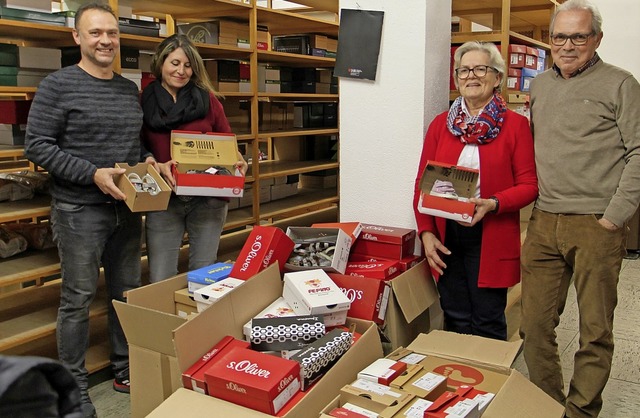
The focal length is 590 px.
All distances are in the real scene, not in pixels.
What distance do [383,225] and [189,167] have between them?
88 centimetres

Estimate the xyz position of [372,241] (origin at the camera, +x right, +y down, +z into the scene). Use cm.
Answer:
(21, 13, 232)

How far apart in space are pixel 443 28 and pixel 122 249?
1.70 metres

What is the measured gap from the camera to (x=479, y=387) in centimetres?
168

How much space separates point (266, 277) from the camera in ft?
6.53

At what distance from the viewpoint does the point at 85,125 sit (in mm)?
2359

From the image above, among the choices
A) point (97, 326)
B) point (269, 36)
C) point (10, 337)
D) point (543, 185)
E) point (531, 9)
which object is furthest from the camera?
point (269, 36)

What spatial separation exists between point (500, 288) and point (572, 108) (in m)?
0.71

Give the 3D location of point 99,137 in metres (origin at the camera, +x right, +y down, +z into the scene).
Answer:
(-0.90, -0.29, 2.40)

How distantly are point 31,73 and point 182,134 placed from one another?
0.73m

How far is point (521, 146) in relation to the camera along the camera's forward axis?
2.16m

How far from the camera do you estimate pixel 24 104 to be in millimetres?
2617

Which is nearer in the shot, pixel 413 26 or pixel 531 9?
pixel 413 26

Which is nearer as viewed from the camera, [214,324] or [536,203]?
[214,324]

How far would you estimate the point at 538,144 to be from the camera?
2184mm

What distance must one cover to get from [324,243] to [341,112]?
653 millimetres

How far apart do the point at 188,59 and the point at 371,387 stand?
1.74 meters

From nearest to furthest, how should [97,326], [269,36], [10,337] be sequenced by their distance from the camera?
[10,337]
[97,326]
[269,36]

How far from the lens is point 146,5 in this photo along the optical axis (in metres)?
3.57

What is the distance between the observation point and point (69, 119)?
233 centimetres

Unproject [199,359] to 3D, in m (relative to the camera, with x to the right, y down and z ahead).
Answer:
(-0.34, 0.42, 1.66)

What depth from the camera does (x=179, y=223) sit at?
2729mm

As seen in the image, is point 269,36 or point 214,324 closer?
point 214,324
